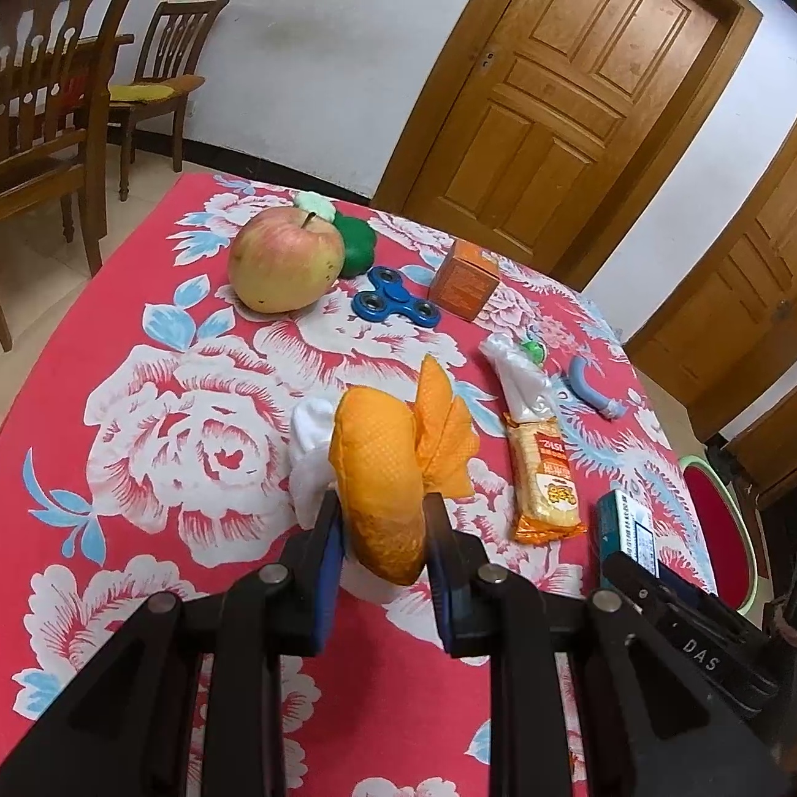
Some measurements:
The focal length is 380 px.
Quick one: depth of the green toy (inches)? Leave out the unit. 11.2
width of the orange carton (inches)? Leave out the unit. 1.9
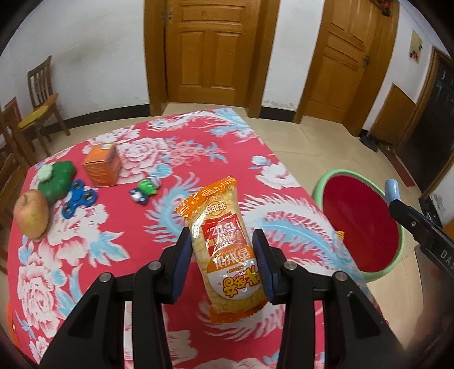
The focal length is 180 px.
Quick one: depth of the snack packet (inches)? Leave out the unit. 4.0
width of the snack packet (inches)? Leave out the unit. 1.4
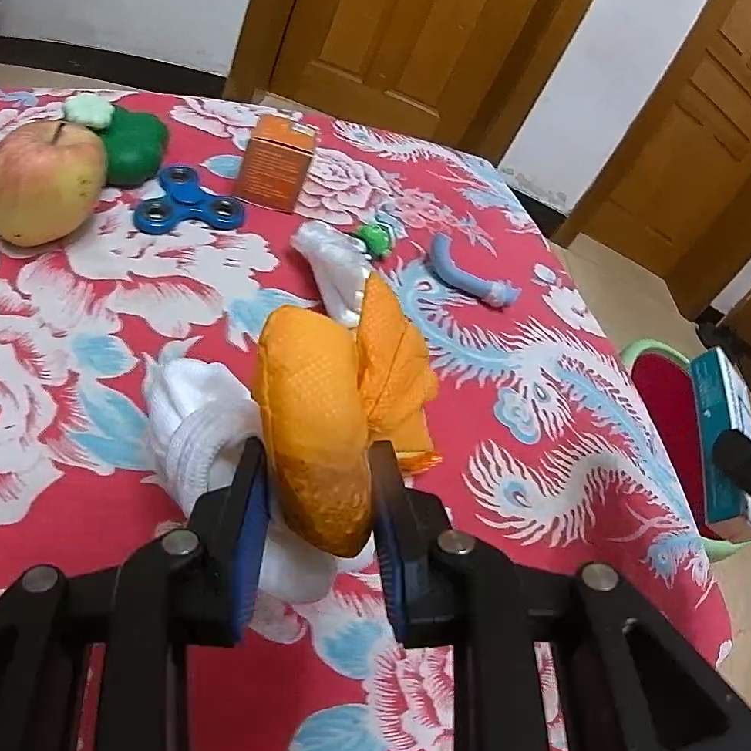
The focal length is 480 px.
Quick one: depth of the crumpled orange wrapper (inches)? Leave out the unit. 3.8
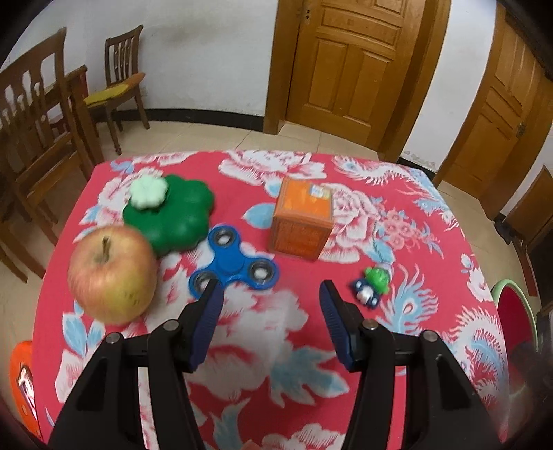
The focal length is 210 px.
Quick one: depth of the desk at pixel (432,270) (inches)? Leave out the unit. 7.3
